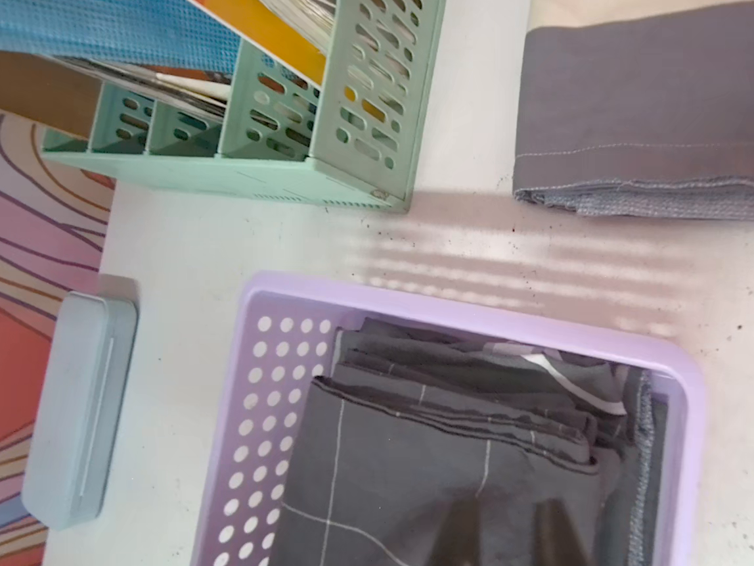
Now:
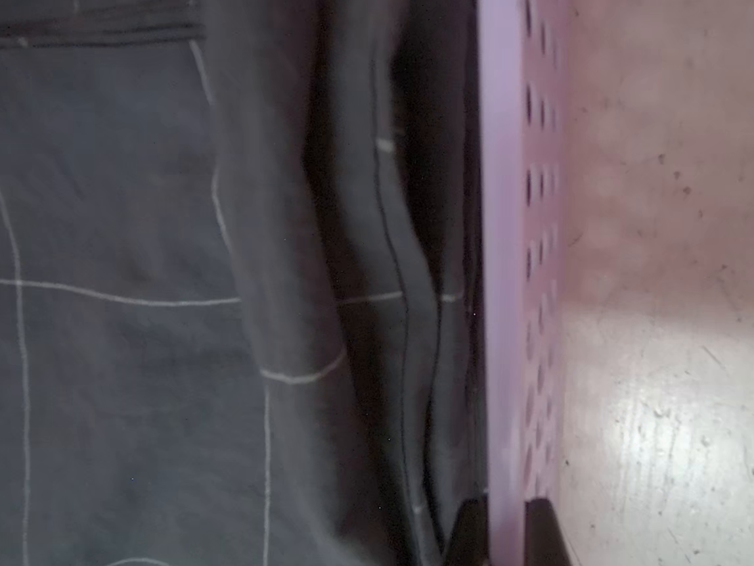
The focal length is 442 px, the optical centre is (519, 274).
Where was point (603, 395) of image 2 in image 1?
out of view
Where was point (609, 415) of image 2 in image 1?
out of view
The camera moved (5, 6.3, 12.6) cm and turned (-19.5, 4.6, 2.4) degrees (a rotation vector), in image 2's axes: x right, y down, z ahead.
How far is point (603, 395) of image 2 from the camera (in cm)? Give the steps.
Match in image 1: out of view, so can't triangulate
Depth by eye ≈ 15.1 cm
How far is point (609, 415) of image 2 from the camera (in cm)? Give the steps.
Match in image 1: out of view, so can't triangulate
Depth by eye ≈ 15.2 cm
